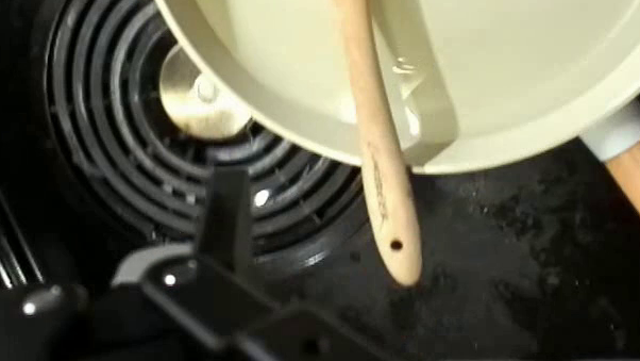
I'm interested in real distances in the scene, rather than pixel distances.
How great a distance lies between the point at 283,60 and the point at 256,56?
1.4cm

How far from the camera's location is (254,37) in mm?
418

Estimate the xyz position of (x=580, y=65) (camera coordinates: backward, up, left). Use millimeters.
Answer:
(-388, 58, -131)

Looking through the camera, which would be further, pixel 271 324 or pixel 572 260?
pixel 572 260

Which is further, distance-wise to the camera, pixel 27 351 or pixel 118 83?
pixel 118 83

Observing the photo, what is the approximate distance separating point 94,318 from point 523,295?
0.377m

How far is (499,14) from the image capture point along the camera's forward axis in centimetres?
39.9

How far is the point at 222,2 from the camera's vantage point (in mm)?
413

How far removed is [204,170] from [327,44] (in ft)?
0.357

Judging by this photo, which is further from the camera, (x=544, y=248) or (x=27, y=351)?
(x=544, y=248)

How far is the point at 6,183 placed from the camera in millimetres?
497

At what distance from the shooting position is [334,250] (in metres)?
0.468

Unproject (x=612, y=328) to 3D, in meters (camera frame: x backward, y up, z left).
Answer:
(-0.453, -0.084, -0.167)

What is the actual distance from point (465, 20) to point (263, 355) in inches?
13.32

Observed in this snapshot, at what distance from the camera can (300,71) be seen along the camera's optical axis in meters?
0.420

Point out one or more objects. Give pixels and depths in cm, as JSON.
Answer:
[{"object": "black coil burner", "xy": [102, 92], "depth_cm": 46.5}]

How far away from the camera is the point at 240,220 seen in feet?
0.452

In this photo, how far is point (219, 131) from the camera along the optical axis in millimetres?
453
